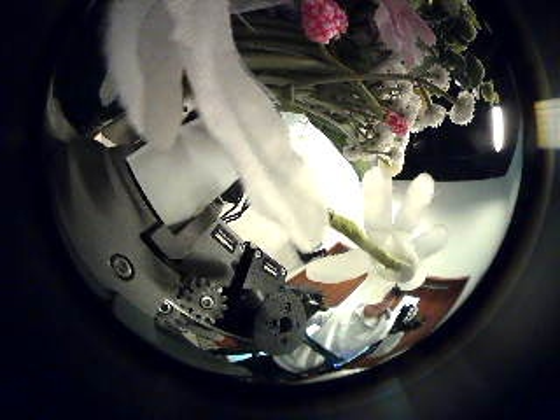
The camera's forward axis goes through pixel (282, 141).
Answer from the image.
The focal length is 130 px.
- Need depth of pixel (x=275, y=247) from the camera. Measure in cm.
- 103.8 cm
